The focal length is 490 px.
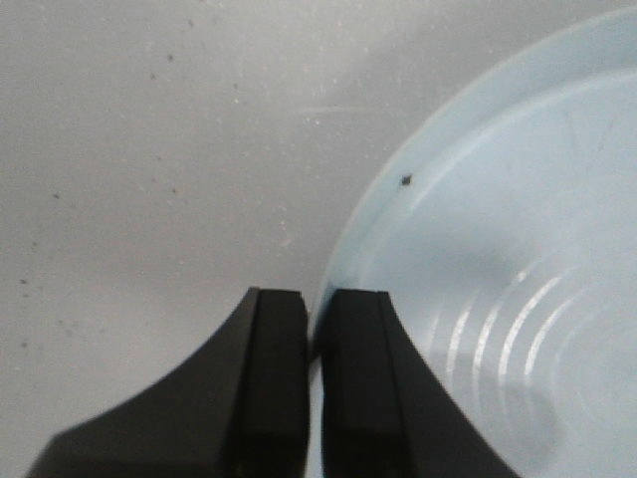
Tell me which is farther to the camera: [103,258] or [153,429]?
[103,258]

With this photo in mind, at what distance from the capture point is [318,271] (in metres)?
0.141

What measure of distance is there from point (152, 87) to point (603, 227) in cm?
12.5

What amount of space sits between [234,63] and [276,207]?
0.041m

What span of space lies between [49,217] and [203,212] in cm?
4.6

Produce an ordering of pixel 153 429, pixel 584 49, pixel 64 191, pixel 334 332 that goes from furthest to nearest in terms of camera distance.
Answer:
pixel 64 191 → pixel 584 49 → pixel 334 332 → pixel 153 429

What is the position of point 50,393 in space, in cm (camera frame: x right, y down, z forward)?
(-8.4, 5.5, 15.3)

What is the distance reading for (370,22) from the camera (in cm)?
12.8

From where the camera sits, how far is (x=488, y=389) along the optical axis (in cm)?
13.7

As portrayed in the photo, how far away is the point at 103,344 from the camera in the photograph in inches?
5.85

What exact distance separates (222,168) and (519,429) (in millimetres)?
111

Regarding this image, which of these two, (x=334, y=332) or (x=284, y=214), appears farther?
(x=284, y=214)

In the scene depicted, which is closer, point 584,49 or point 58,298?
point 584,49

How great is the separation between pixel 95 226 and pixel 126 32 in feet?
0.181

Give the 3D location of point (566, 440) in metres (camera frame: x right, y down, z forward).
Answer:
(0.070, 0.063, 0.139)

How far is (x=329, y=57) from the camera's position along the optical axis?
130 mm

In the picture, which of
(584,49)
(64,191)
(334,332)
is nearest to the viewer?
(334,332)

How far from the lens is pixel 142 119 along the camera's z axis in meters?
0.137

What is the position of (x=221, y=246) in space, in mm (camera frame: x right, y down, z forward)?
(-28, 9, 141)

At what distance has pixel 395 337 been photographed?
0.320 feet

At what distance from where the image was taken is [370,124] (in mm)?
132

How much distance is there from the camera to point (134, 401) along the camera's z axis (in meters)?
0.072

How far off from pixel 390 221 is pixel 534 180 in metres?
0.038
